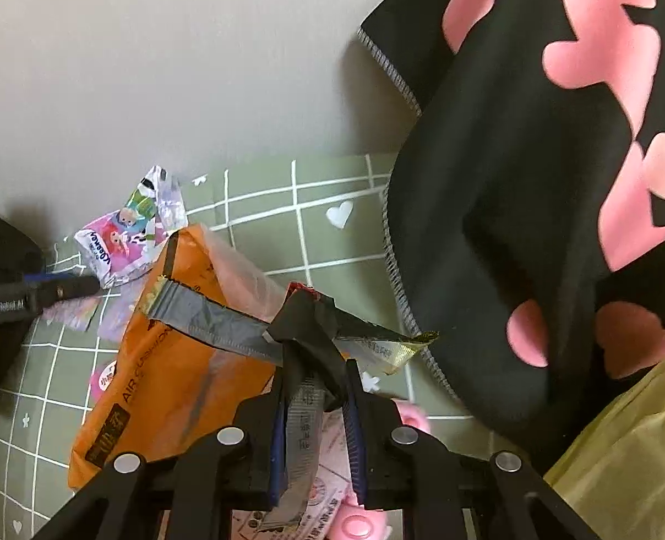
Along the optical axis, what's the offset from the surface at (304, 359) to the snack pack at (122, 242)? No need to be exact.
The gap is 113 millimeters.
How far is the hanging fabric at (562, 192) to the cloth at (260, 225)? No need to be exact.
Somewhere around 163 millimeters.
For my depth test, please say which of the hanging fabric at (562, 192) and the surface at (292, 277) is the farther object.
It would be the surface at (292, 277).
which one closer to camera, the wall at (150, 27) or the surface at (317, 141)?
The closer one is the wall at (150, 27).
distance from camera to the surface at (370, 210)? No need to be exact.
180 millimeters, roughly.
What's the depth of the cloth at (260, 225) in this frame? No need to be exact.
That's 201 millimeters.
Estimate the camera's range to the surface at (435, 148). No need to be exact.
I'd say 125 millimeters.
